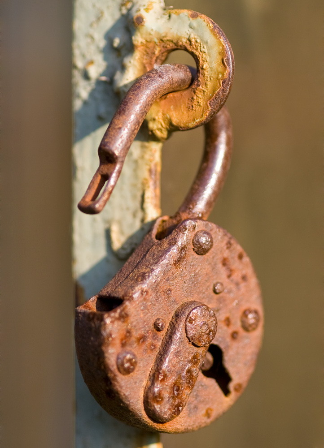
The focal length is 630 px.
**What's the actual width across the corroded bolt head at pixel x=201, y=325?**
About 1.1 centimetres.

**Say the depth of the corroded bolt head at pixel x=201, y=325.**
17.2 centimetres from the camera.

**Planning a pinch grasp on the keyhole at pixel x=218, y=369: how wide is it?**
I'd estimate 0.7 centimetres.

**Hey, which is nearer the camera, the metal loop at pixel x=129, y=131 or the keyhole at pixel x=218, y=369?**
The metal loop is closer to the camera.

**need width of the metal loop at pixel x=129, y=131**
I'd say 3.9 centimetres.

